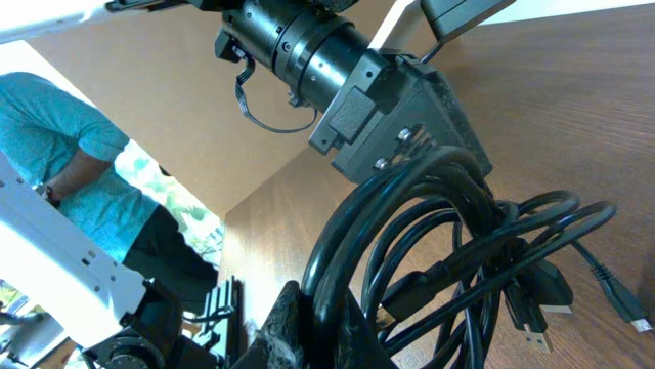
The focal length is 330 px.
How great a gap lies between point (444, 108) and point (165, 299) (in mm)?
340

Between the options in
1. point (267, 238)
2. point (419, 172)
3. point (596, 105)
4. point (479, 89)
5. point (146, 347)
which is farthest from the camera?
point (267, 238)

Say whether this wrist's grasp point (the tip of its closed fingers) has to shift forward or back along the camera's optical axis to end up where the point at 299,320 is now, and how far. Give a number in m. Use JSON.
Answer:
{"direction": "back", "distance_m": 0.022}

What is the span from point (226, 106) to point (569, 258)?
2.396 ft

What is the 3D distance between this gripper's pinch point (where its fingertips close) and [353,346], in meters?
0.035

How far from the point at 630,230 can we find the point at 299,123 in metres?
0.702

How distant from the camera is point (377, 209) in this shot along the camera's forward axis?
9.0 cm

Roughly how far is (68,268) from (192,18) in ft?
2.011

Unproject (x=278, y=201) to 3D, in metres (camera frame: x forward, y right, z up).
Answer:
(0.750, -0.103, -0.041)

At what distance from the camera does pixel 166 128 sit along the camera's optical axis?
782mm

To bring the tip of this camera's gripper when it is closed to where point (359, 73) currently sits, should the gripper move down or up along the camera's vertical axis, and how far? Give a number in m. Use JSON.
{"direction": "up", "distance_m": 0.091}

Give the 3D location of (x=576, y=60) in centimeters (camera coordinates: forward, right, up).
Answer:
(46.6, 35.7, 17.3)

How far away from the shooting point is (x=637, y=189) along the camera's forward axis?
284 mm

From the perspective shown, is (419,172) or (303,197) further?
(303,197)

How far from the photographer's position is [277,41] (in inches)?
8.10

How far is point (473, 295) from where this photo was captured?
130mm

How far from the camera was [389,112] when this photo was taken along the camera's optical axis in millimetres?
175

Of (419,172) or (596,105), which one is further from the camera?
(596,105)

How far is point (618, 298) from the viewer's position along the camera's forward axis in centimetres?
22.7

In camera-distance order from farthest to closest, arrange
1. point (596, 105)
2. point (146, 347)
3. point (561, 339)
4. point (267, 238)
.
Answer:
point (267, 238) → point (596, 105) → point (146, 347) → point (561, 339)

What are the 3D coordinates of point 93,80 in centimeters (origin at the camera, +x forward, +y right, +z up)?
(70.7, -49.6, 22.0)

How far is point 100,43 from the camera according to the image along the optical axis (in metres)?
0.687

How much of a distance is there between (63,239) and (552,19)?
31.30 inches

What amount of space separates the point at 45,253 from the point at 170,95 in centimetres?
56.0

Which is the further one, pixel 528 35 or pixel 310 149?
pixel 310 149

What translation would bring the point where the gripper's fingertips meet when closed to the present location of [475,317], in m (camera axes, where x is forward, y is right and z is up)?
(0.048, 0.065, -0.023)

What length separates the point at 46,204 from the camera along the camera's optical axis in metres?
0.297
